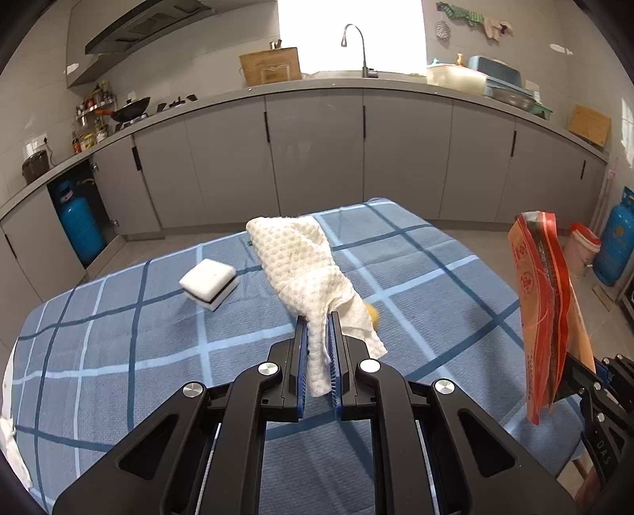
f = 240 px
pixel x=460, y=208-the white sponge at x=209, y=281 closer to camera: the white sponge at x=209, y=281
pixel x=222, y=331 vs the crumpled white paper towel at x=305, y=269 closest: the crumpled white paper towel at x=305, y=269
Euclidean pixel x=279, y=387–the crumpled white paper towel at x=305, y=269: 7 cm
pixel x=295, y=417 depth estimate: 7 cm
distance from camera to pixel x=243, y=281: 31 cm
